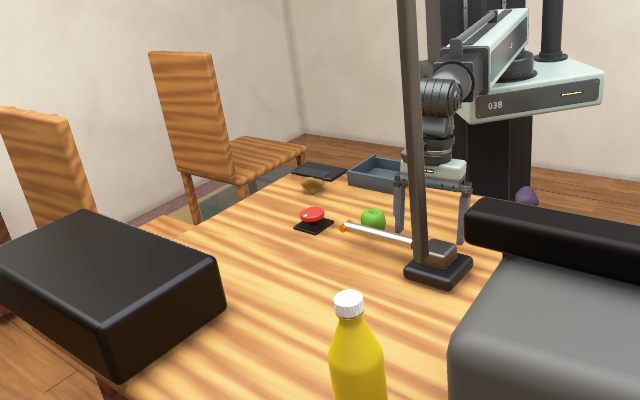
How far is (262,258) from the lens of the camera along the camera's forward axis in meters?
1.193

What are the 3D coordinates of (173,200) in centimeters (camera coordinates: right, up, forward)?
(-86.9, -0.3, 335.0)

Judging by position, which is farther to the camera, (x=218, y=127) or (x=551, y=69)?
(x=218, y=127)

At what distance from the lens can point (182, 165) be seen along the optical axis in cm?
251.9

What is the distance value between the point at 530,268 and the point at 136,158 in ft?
9.238

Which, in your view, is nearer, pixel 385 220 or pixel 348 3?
pixel 385 220

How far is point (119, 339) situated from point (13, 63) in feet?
7.197

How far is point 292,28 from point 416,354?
3330mm

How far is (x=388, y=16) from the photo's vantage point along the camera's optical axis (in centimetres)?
335.5

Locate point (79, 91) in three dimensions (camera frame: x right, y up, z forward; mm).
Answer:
(-1206, 544, 2832)

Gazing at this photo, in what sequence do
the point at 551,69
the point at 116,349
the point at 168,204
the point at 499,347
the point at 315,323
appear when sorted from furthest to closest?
1. the point at 168,204
2. the point at 551,69
3. the point at 315,323
4. the point at 116,349
5. the point at 499,347

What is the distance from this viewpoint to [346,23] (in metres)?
3.567

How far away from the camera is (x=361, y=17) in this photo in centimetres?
347.8

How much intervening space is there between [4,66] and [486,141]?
7.029 feet

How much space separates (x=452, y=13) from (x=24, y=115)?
1.165 metres

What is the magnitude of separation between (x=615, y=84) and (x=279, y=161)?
166.3 cm

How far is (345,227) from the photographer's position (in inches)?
45.35

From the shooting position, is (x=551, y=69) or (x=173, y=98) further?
(x=173, y=98)

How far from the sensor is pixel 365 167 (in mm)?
1514

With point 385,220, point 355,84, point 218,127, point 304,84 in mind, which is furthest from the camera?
point 304,84

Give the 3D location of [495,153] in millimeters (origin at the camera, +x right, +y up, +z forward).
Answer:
(535, 142, 1722)

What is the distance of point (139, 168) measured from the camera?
317.8cm

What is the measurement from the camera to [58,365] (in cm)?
210.3
